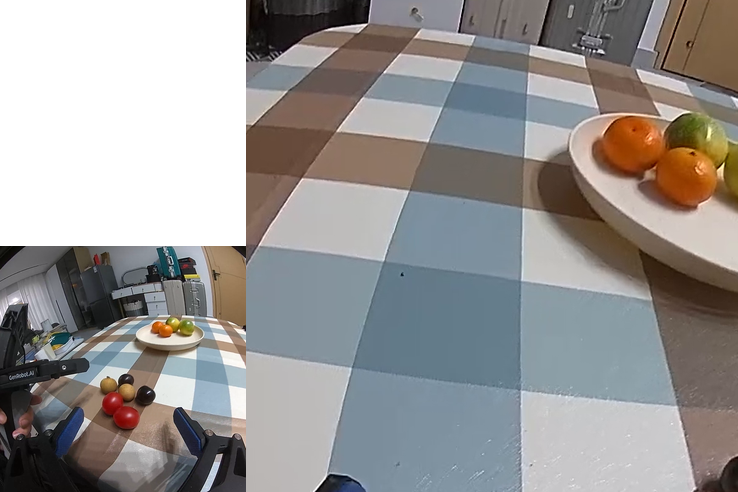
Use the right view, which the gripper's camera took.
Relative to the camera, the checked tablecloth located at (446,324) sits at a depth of 222 mm.
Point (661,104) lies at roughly 520 mm from the camera.
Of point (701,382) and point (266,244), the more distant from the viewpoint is point (266,244).
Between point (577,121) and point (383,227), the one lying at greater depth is point (577,121).
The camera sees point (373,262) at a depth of 248 mm.
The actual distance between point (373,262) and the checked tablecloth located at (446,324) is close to 53 mm.
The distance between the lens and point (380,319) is 218 mm.
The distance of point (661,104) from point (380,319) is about 417 mm.
